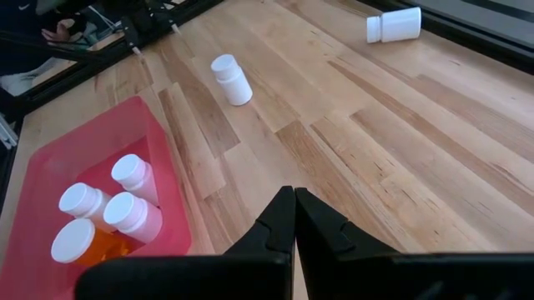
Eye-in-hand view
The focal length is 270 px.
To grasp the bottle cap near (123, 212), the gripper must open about 1.5in.
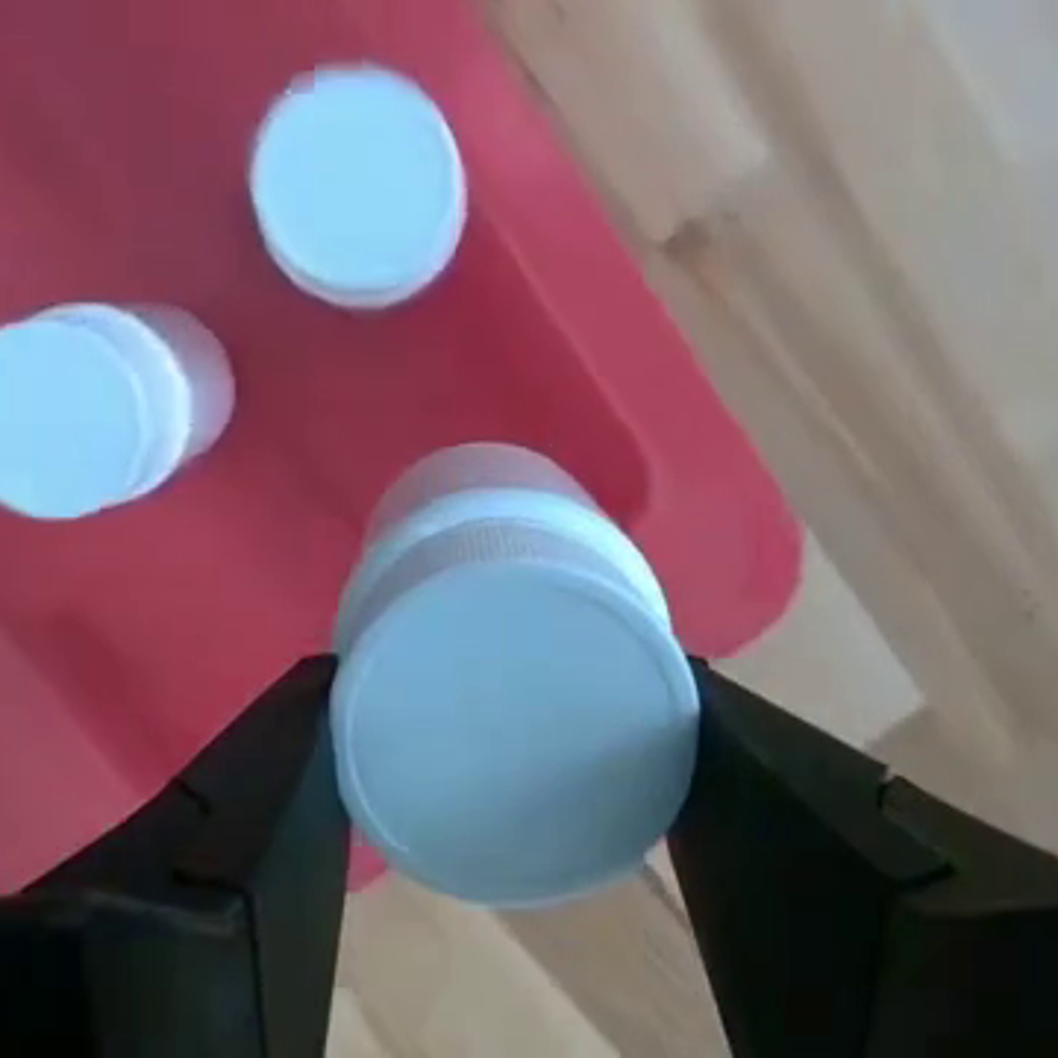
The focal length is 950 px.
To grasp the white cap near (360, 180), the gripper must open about 1.4in.
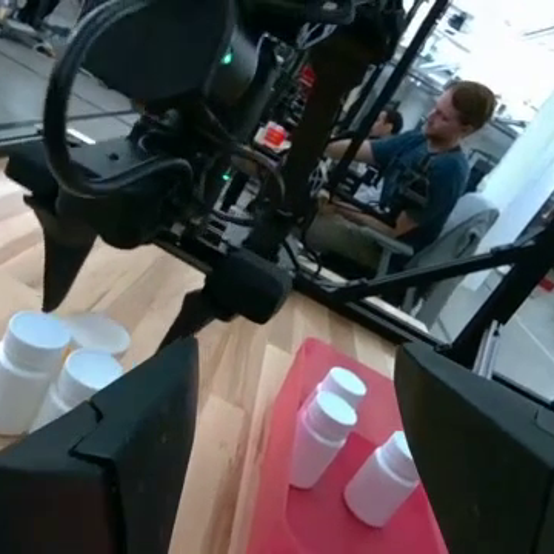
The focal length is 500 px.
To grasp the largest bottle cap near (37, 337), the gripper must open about 1.3in.
